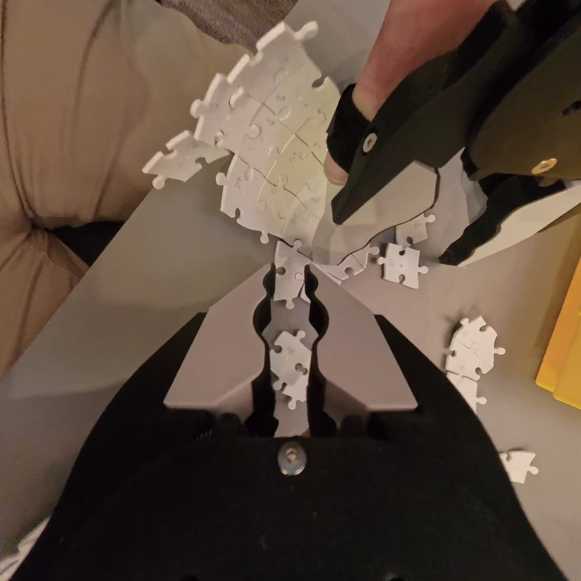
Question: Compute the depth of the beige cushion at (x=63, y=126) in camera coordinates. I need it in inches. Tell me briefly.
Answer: 7.4 in or so.

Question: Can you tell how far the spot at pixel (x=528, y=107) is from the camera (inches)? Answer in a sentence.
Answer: It's 2.4 in away.

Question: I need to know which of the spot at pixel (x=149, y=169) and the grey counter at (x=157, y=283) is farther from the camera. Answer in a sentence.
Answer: The grey counter at (x=157, y=283) is the farther one.

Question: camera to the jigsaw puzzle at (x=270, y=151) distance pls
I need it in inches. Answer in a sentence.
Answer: The jigsaw puzzle at (x=270, y=151) sits about 5.1 in away.

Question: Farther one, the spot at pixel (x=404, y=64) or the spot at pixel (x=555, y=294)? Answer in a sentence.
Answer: The spot at pixel (x=555, y=294) is more distant.

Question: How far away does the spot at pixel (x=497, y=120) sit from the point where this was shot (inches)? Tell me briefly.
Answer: Roughly 2.6 in from the viewpoint.

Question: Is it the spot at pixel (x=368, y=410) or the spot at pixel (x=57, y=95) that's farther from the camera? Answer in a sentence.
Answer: The spot at pixel (x=57, y=95), it's more distant.

